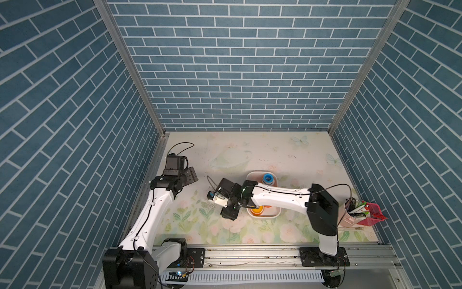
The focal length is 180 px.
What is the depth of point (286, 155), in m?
1.109
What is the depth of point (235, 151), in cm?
113.9
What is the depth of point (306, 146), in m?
1.163
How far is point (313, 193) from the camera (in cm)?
52.4
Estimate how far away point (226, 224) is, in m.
0.848
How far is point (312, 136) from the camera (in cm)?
123.2
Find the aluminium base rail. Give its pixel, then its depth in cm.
(245, 258), 76.6 cm
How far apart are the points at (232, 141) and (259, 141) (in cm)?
18.1
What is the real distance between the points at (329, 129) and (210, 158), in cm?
85.6
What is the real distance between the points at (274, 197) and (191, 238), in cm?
49.8
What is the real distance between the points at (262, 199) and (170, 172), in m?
0.332
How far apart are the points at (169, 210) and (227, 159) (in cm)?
41.7
